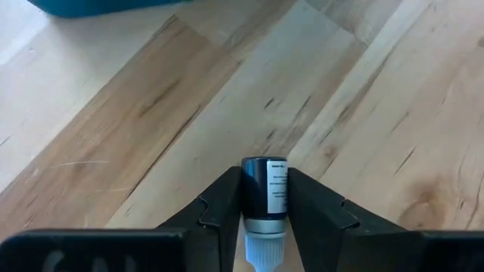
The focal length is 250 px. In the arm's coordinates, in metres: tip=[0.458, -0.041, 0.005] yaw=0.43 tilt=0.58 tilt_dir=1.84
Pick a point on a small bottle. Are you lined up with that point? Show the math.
Small bottle: at (265, 169)
Spot straight below the gripper: (266, 180)
Offset right in the image ~ -0.005 m
Offset up in the image ~ 0.002 m
Image right, in the arm's axes = (cos(yaw), sin(yaw)) = (cos(0.43), sin(0.43)) = (0.909, 0.417)
Image up, in the arm's axes = (-sin(yaw), cos(yaw)) = (-0.417, 0.909)
Move = offset right * image right + offset up * image up = -0.005 * (0.909, 0.417) + 0.002 * (-0.417, 0.909) = (-0.005, 0.000) m
New position = tip + move = (0.458, -0.041) + (-0.005, 0.000) = (0.453, -0.041) m
Distance to move = sqrt((-0.005)**2 + 0.000**2) = 0.005 m
Lined up (within 0.02 m)? 0.005 < 0.02, so yes
